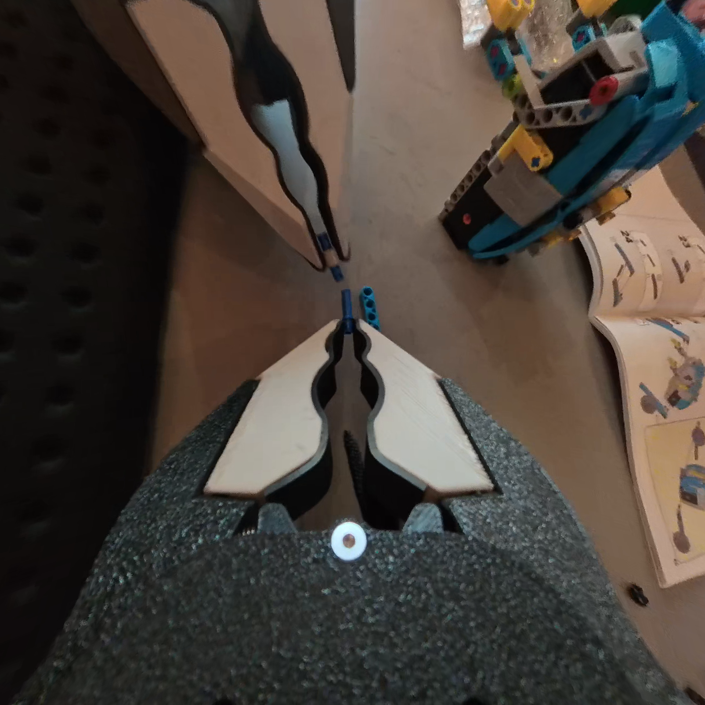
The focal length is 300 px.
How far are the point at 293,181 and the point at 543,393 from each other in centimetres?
22.2

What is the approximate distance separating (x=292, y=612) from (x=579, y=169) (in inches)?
7.48

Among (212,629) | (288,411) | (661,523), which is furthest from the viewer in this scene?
(661,523)

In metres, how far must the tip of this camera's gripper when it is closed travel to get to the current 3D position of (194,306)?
0.09

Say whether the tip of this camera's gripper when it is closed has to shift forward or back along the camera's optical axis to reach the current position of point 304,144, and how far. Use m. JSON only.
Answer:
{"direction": "back", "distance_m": 0.031}

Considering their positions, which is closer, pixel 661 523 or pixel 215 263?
pixel 215 263

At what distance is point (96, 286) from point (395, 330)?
0.506 ft

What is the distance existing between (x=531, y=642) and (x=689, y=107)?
191 mm

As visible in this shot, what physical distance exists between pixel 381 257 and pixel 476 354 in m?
0.09

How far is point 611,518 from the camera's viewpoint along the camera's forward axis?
19.6 centimetres

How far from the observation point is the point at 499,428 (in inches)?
3.07

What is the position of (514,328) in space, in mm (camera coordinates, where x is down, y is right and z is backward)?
(-17, 116, -213)

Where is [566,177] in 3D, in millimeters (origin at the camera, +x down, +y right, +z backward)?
(-83, 102, -141)

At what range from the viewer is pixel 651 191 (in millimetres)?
274

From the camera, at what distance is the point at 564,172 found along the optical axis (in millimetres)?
141

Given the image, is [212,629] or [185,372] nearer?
[212,629]

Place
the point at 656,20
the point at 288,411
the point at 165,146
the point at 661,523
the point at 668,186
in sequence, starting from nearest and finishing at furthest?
the point at 288,411, the point at 656,20, the point at 165,146, the point at 661,523, the point at 668,186

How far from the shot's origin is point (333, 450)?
0.16 meters

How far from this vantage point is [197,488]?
2.52 inches

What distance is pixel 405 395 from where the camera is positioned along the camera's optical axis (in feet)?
0.29

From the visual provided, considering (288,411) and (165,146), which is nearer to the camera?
(288,411)

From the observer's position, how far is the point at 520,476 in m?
0.07

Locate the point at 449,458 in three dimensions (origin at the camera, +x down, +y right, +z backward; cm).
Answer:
(2.5, 2.3, -7.0)

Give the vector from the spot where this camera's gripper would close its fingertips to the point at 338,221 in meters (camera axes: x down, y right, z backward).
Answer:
(-0.045, -0.006, 0.016)

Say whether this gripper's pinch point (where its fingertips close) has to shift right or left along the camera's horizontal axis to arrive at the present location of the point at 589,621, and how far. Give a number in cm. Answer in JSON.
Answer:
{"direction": "right", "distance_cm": 3.7}

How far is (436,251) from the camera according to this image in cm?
21.1

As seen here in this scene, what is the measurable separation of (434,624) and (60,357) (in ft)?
0.53
